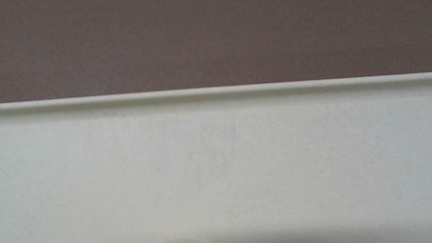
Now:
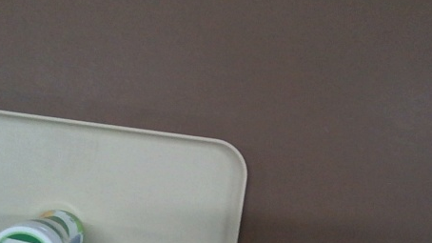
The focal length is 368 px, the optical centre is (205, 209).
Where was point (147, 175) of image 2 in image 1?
[327, 164]
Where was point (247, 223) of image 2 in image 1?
out of view
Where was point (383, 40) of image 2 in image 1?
out of view
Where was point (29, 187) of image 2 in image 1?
[129, 221]
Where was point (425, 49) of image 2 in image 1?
out of view
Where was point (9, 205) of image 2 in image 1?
out of view
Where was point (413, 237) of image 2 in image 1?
out of view
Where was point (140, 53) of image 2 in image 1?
out of view
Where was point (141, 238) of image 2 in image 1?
out of view
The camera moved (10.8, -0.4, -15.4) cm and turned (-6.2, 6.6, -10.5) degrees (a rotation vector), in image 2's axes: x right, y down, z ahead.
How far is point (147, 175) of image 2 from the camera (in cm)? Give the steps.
In image 1: (327, 164)
Lens distortion: small
Without the rotation = (327, 164) rotated by (6.2, -6.6, 10.5) degrees = (293, 144)
Shift in x = 293 - 147 = 146 px
Pixels from centre = 293 - 205 = 88 px
Depth = (focal length * move right - pixels from centre * move ahead) / shift = (368 * 10.8 - 88 * (-15.4)) / 146 = (3974.4 - (-1355.2)) / 146 = 5329.6 / 146 = 36.5 cm
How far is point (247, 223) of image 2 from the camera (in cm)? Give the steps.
In image 1: out of view, so can't triangulate
Estimated depth ~ 37.9 cm
